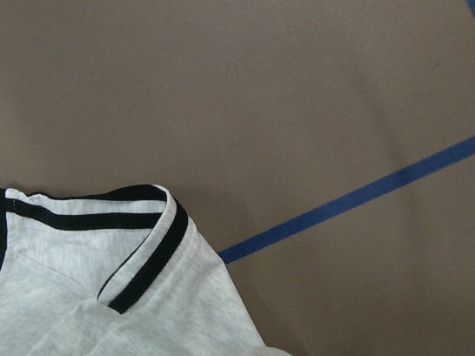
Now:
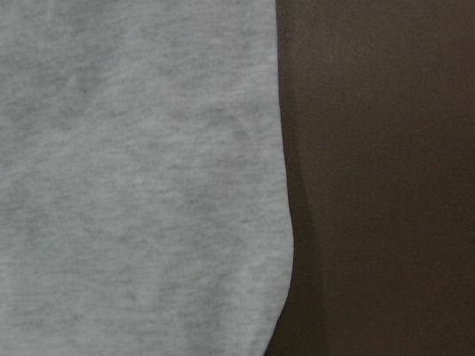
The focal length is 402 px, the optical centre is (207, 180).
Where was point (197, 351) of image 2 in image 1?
out of view
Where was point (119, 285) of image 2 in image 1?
out of view
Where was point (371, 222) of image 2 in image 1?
out of view
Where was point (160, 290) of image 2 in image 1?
out of view
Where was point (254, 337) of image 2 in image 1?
out of view
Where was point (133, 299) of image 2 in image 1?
out of view
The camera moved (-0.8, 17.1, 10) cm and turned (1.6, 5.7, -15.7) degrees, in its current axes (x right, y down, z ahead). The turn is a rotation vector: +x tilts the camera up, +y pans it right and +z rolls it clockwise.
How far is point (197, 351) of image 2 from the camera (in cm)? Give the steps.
In image 1: out of view, so can't triangulate
Estimated depth ≈ 15.4 cm
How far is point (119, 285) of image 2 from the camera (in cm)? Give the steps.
In image 1: out of view, so can't triangulate
Estimated depth ≈ 15.9 cm
